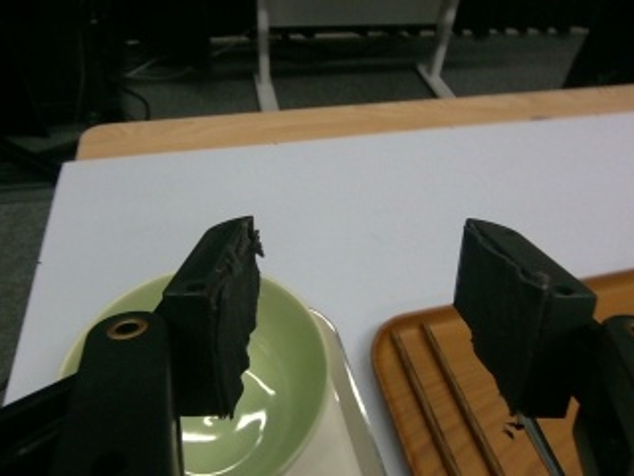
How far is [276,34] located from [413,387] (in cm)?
207.1

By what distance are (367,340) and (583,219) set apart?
248 millimetres

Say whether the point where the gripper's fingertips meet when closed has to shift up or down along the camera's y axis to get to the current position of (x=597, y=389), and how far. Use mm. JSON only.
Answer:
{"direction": "down", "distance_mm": 22}

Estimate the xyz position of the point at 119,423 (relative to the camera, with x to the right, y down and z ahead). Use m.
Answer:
(-0.024, 0.022, 0.052)

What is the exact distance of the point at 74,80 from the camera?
129.9 cm

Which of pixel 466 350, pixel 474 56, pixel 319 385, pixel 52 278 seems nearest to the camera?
pixel 319 385

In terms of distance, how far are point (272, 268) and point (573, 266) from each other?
0.797ft

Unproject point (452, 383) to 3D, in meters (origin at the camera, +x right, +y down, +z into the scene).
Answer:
(0.084, 0.090, 0.264)

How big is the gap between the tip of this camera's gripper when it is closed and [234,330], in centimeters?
4.2

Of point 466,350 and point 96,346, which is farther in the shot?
point 466,350

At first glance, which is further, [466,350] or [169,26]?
[169,26]

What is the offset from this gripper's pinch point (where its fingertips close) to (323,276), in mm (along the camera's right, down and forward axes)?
(-5, 27, 212)

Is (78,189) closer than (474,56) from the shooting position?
Yes

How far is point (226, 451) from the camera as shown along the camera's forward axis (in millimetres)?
233

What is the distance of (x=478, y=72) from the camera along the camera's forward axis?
2.023m

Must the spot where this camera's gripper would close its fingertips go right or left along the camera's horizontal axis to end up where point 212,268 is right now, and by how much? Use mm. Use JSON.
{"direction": "left", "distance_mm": 30}

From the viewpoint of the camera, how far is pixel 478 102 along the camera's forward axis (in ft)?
1.878

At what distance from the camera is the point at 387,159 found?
0.435 m

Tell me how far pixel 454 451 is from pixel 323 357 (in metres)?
0.102

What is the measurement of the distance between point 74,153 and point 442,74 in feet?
5.145

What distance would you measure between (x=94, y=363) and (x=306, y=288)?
10.07 inches

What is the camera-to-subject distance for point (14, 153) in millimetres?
1168

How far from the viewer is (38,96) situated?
4.341 ft

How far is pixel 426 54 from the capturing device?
6.965 ft

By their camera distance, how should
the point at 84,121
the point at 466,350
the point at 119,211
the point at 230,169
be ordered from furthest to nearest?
1. the point at 84,121
2. the point at 230,169
3. the point at 119,211
4. the point at 466,350

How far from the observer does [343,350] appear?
27.2 cm

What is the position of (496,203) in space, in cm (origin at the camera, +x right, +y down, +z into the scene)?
(16.6, -3.2, 39.7)
